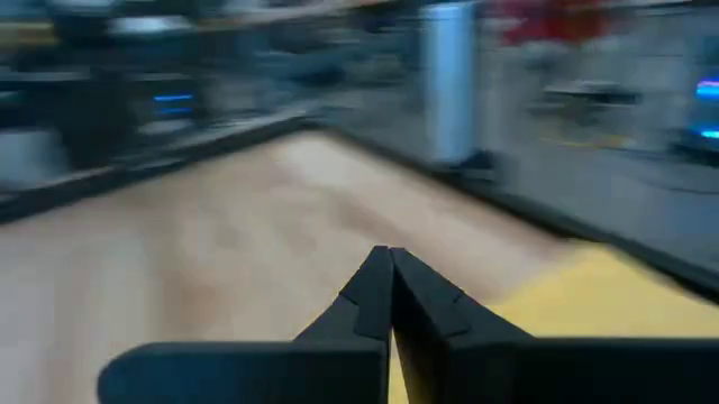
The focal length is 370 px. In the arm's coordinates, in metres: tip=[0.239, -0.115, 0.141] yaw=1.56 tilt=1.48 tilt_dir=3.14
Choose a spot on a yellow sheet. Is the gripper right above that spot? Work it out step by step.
Yellow sheet: pixel (584, 297)
Spot straight below the gripper: below the picture
Error right in the picture ~ 0.144 m
Error up in the picture ~ 0.127 m
Picture right, in the arm's axes = (cos(yaw), sin(yaw)) = (cos(1.56), sin(1.56)) = (0.011, 1.000)
Picture up, in the arm's axes = (-sin(yaw), cos(yaw)) = (-1.000, 0.011)
Move = error right * picture right + error up * picture up = 0.144 * (0.011, 1.000) + 0.127 * (-1.000, 0.011) = (-0.125, 0.145) m
Target = tip + move = (0.239, -0.115) + (-0.125, 0.145) = (0.114, 0.030) m
Distance to move = sqrt((-0.125)**2 + 0.145**2) = 0.191 m
Lined up (within 0.02 m)? 0.191 >= 0.02, so no
